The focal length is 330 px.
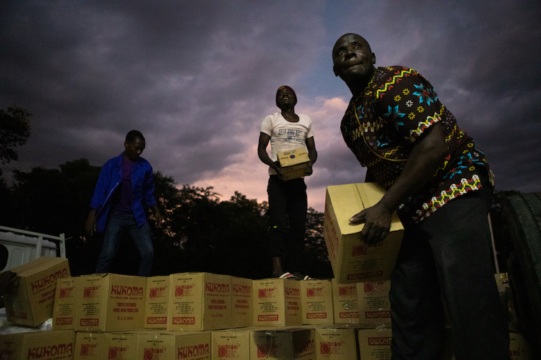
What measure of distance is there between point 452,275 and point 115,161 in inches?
150

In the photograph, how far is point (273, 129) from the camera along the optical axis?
12.6 ft

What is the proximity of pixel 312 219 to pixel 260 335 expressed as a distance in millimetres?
13081

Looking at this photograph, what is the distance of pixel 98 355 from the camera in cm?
235

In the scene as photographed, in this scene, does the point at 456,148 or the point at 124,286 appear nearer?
the point at 456,148

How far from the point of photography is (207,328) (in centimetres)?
232

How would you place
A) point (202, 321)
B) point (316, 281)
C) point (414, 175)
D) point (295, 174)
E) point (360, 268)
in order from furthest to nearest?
point (295, 174) → point (316, 281) → point (202, 321) → point (360, 268) → point (414, 175)

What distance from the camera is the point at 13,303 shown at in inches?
111

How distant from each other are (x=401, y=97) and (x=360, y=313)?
6.03 ft

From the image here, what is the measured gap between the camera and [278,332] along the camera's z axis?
84.4 inches

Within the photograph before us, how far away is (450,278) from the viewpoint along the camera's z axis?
1257 millimetres

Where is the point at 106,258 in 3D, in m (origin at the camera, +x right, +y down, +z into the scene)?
(-1.74, 0.83, 3.50)

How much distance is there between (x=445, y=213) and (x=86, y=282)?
2.65 meters

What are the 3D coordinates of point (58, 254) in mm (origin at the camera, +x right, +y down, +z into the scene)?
(-3335, 1170, 5199)

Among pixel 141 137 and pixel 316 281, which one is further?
pixel 141 137

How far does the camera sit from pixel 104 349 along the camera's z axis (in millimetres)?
2357

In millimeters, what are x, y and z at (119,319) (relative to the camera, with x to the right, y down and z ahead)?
(-1155, 1070, 2525)

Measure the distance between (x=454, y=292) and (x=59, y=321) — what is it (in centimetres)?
296

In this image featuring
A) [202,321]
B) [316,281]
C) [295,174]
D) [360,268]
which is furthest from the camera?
[295,174]

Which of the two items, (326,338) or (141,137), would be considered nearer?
(326,338)

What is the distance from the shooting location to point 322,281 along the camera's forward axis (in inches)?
114

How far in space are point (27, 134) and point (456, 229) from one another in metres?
18.2

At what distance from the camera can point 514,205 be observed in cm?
133
